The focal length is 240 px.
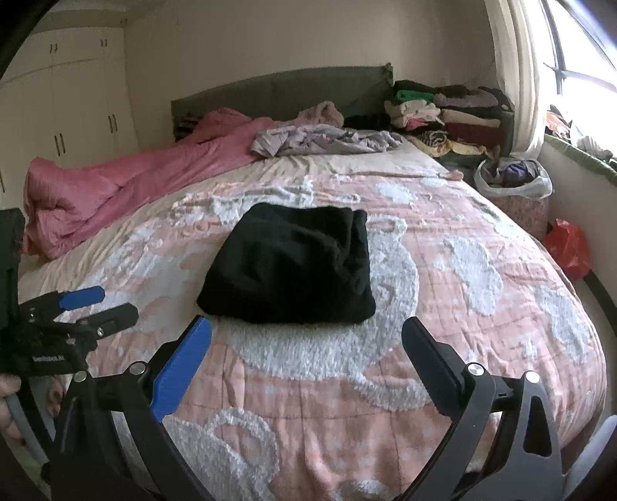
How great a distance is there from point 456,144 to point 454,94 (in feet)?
1.50

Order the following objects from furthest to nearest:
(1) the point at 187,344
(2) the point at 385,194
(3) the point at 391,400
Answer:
1. (2) the point at 385,194
2. (3) the point at 391,400
3. (1) the point at 187,344

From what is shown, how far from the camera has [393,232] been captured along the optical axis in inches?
15.33

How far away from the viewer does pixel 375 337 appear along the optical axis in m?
0.23

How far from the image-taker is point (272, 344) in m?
0.24

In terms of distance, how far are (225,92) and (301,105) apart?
2.459 ft

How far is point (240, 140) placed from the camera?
1053 mm

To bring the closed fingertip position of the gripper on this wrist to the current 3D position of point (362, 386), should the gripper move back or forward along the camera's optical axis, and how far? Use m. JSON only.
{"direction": "forward", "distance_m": 0.057}

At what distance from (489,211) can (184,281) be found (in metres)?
0.64

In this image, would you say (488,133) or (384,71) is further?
(384,71)

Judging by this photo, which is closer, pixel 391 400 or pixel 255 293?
pixel 391 400

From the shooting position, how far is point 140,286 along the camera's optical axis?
0.34m

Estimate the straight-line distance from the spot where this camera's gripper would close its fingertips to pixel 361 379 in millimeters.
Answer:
114

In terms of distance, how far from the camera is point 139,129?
2048 millimetres

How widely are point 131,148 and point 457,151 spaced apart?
3.31m

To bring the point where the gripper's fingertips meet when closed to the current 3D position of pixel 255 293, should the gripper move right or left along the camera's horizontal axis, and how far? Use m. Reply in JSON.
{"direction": "left", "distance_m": 0.054}

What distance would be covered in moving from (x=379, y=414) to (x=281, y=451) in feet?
0.30

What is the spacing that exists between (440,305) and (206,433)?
0.935ft

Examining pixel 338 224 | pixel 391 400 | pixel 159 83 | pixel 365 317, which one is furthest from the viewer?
pixel 159 83

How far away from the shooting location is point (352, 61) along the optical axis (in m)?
1.63

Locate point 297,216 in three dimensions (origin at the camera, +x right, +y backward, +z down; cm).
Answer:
(-1.6, -38.4, -6.0)

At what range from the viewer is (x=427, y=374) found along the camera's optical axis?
7.7cm

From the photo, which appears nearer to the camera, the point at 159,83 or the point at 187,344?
the point at 187,344

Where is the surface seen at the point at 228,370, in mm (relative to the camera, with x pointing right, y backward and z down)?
(-80, -212, 121)

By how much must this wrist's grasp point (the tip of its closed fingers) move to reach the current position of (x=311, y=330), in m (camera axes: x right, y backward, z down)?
(0.004, -0.117, 0.047)

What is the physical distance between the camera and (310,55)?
1623 millimetres

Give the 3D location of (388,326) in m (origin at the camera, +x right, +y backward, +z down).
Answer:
(0.088, -0.233, 0.078)
